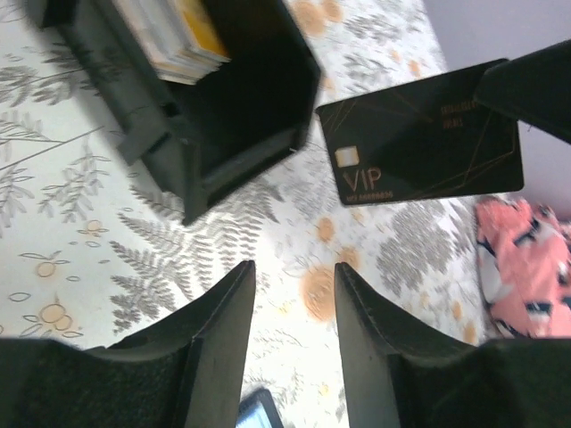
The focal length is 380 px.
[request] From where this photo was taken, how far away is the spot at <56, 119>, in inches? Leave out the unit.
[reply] 8.9
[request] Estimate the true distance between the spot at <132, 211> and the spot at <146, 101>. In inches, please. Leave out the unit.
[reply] 3.2
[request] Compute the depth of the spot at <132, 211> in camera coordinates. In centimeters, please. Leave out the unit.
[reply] 24.4
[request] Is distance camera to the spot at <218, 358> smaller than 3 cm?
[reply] nope
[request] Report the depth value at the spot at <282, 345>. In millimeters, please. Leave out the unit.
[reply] 294
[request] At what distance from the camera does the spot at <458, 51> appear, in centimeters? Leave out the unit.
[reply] 55.9
